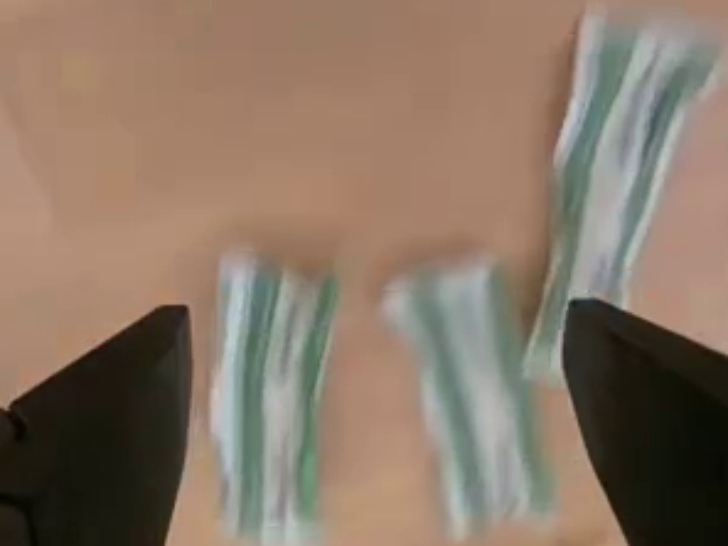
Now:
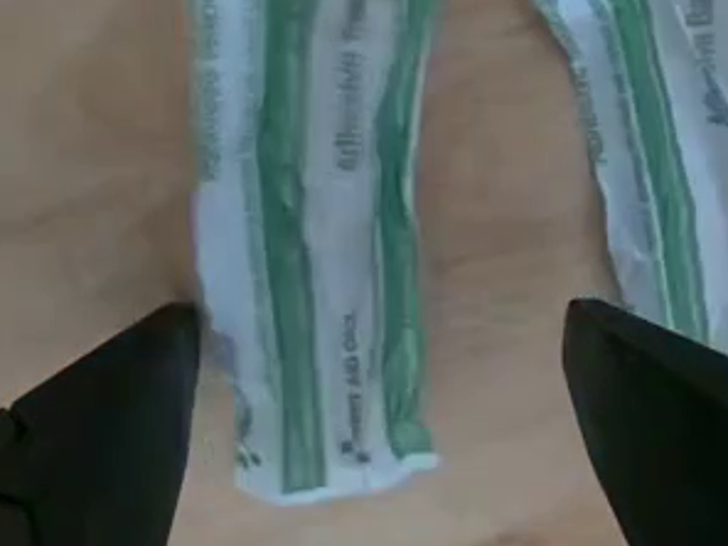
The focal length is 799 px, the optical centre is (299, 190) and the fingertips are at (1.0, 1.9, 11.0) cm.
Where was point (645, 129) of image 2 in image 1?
[443, 367]
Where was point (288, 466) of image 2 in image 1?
[243, 519]
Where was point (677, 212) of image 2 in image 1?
[463, 408]
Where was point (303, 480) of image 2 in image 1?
[249, 527]
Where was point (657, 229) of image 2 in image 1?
[452, 418]
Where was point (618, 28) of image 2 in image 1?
[429, 326]
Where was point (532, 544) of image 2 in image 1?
out of view
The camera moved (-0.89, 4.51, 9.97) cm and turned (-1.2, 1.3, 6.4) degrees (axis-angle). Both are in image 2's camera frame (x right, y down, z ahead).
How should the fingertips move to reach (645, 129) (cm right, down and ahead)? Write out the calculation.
In image 1: (443, 367)
Lens distortion: small
Corrected for the turn = (443, 367) rotated by (1.2, -1.3, -6.4) degrees = (442, 333)
Shift in y = 333 - 129 = 204 px
Pixels from centre = 333 - 190 = 143 px
Depth = (focal length * move down - pixels from centre * move ahead) / shift = (799 * 4.51 - 143 * 9.97) / 204 = (3603.49 - 1425.71) / 204 = 2177.78 / 204 = 10.7 cm
Right of the camera = (x - centre x) * depth / focal length = (645 - 299) * 10.7 / 799 = 4.6 cm
Down from the camera = (y - centre y) * depth / focal length = (129 - 190) * 10.7 / 799 = -0.8 cm
From the fingertips = (right, down, depth) - fingertips = (4.6, -0.8, 10.7) - (1.0, 1.9, 11.0) = (3.6, -2.7, -0.3) cm
If I closed now, would that point be between the fingertips? no
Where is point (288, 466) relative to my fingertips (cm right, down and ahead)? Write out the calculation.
In image 1: (243, 519)
Lens distortion: small
Corrected for the turn = (243, 519) rotated by (1.2, -1.3, -6.4) degrees = (261, 505)
Shift in y = 505 - 466 = 39 px
Pixels from centre = 505 - 190 = 315 px
Depth = (focal length * move down - pixels from centre * move ahead) / shift = (799 * 4.51 - 315 * 9.97) / 39 = (3603.49 - 3140.55) / 39 = 462.94 / 39 = 11.9 cm
Right of the camera = (x - centre x) * depth / focal length = (288 - 299) * 11.9 / 799 = -0.2 cm
Down from the camera = (y - centre y) * depth / focal length = (466 - 190) * 11.9 / 799 = 4.1 cm
From the fingertips = (right, down, depth) - fingertips = (-0.2, 4.1, 11.9) - (1.0, 1.9, 11.0) = (-1.2, 2.2, 0.9) cm
If I closed now, would that point be between the fingertips? no
